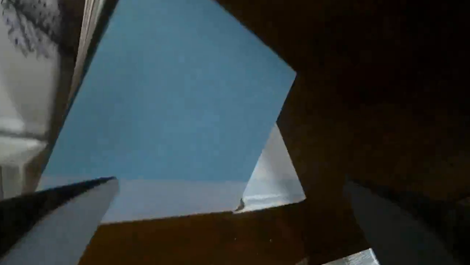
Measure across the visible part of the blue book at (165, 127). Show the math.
True size ≈ 16.2 cm
Edge pixels: (124, 220), (220, 6)
Size in the image = √((220 - 124)² + (220 - 6)²) = 235 px
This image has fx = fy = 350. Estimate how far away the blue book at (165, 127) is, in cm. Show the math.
Depth = focal length · true size / size in the image = 350 · 16.2 / 235 = 24.1 cm
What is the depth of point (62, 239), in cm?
8.2
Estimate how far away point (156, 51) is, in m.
0.20
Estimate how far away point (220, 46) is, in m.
0.25
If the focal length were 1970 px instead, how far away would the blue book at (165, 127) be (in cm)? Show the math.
Depth = focal length · true size / size in the image = 1970 · 16.2 / 235 = 135.8 cm
